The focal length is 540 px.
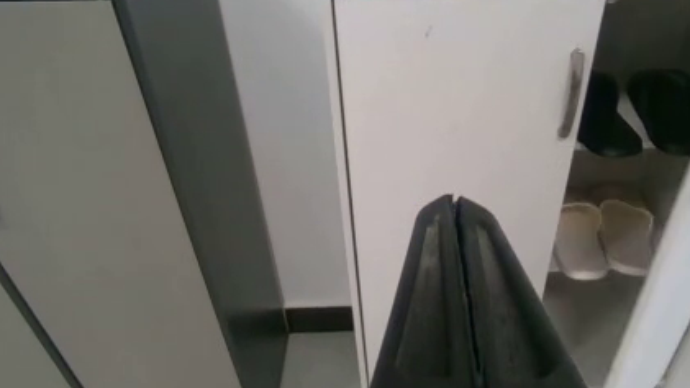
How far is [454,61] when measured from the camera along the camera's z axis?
519 millimetres

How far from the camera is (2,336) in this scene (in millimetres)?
802

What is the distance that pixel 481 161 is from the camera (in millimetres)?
580

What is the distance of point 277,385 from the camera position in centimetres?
103.3

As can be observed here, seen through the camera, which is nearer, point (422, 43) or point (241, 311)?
point (422, 43)

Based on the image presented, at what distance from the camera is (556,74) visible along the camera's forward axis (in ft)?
1.71

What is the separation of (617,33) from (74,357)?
91.8 cm

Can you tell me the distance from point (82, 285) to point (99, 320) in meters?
0.07

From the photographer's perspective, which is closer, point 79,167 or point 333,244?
point 79,167

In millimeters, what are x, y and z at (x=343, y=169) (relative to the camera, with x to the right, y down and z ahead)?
(-1, -25, 591)

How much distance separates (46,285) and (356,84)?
490mm

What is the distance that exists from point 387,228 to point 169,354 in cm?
39.3

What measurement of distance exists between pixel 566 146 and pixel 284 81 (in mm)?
448

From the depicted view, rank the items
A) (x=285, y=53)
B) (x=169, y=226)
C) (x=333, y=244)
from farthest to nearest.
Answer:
(x=333, y=244) → (x=285, y=53) → (x=169, y=226)

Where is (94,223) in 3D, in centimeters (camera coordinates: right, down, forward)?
(-28.7, 3.6, 66.7)

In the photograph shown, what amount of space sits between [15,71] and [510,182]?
0.50 m

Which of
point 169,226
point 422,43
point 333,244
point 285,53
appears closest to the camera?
point 422,43

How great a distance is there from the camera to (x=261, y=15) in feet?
2.62

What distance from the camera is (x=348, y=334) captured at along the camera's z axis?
112.5 cm

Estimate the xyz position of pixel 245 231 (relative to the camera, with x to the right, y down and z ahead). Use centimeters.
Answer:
(-15.5, 6.0, 87.3)

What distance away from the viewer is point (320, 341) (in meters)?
1.12

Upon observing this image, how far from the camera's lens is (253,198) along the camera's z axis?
926mm

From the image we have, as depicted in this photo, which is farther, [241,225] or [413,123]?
[241,225]
